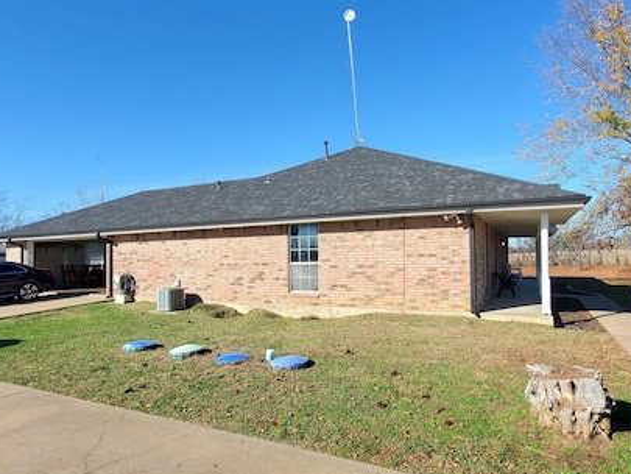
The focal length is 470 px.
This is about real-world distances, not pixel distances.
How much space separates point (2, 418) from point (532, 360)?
6.60 metres

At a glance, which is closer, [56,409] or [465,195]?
[56,409]

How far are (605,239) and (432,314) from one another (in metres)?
16.1

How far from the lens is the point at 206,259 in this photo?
14028 millimetres

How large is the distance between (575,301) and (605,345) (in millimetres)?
7702

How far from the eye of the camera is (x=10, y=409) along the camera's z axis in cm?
517

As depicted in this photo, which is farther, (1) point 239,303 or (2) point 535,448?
(1) point 239,303

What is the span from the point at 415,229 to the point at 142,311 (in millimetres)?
7960

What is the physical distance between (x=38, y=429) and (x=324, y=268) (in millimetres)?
8098

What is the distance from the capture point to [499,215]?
1182 cm

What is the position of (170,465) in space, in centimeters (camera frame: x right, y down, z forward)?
(-114, 180, 368)

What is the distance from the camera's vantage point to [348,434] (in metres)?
4.16

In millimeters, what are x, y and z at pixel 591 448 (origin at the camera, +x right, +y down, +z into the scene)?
(2270, 1737, 3763)

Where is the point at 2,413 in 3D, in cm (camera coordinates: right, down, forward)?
(-334, 189, 502)

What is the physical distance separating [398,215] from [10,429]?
27.1 feet

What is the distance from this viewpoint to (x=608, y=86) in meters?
20.1

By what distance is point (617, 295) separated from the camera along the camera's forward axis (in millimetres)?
17413

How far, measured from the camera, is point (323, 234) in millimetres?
12070

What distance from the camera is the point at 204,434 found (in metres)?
4.28

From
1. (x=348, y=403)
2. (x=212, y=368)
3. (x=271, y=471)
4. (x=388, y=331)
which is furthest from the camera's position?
(x=388, y=331)

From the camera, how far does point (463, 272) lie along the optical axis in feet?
34.1

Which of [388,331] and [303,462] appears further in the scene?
[388,331]

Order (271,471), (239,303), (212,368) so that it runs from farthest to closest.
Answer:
(239,303) → (212,368) → (271,471)
